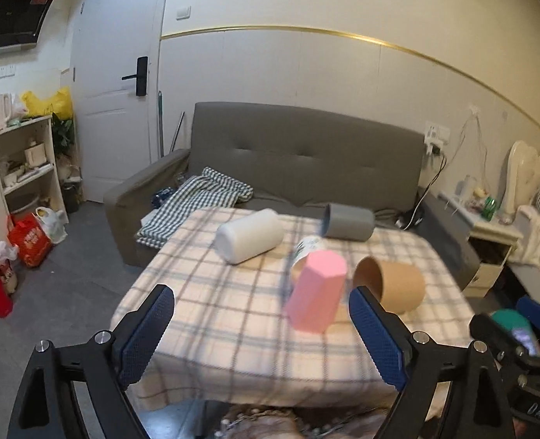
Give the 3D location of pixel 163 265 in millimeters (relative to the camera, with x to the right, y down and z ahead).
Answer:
(-176, 76, 364)

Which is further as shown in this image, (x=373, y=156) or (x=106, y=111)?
(x=106, y=111)

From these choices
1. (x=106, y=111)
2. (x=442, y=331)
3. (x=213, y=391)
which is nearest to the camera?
(x=213, y=391)

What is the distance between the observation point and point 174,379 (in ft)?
0.804

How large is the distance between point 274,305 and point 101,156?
1.754 m

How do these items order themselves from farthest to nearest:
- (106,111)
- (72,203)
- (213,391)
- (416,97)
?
(72,203)
(106,111)
(416,97)
(213,391)

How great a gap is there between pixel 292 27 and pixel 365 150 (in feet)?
2.349

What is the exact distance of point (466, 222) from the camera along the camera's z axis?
0.857 m

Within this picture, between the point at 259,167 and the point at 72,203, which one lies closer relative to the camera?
the point at 259,167

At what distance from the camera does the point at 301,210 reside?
107.6 cm

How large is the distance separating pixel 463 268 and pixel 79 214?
2.297 metres

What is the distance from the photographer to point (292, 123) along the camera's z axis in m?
1.029

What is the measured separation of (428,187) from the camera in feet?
3.228

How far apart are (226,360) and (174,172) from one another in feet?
3.387

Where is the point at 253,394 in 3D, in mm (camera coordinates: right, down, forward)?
(-18, 213, 234)

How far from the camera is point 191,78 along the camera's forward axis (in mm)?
1087

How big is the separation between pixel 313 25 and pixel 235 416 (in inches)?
56.18

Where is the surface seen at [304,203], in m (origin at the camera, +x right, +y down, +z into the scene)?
(0.161, -0.075, 1.123)

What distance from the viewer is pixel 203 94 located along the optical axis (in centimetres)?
112.2

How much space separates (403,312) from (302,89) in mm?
1067

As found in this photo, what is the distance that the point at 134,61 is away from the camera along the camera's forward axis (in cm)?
106.0

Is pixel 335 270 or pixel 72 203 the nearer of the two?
pixel 335 270

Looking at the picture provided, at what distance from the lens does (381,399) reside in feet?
0.717
